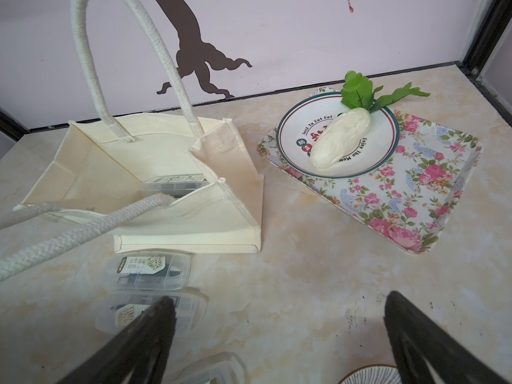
> What's the hand-relative offset to the plate at (310, 116)? Answer in mm.
Right: 55 mm, then up: 12 mm, then forward: 367 mm
> Do you know how far the fingertips are from the bag at (113, 152)? Answer in mm.
336 mm
> Is the gap between the fingertips and the white radish smaller than 600 mm? Yes or no?
Yes
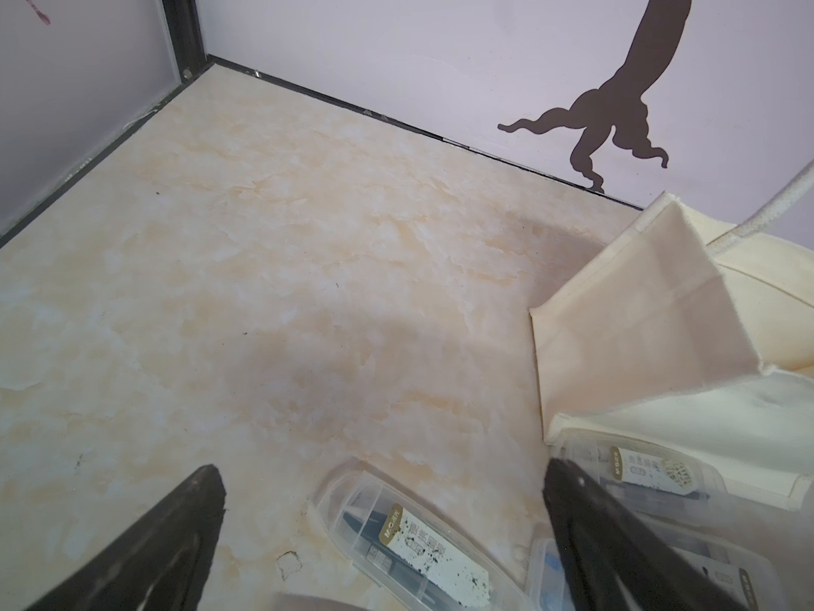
> Do you know how far the fingertips are from the canvas bag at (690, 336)? Answer in mm.
207 mm
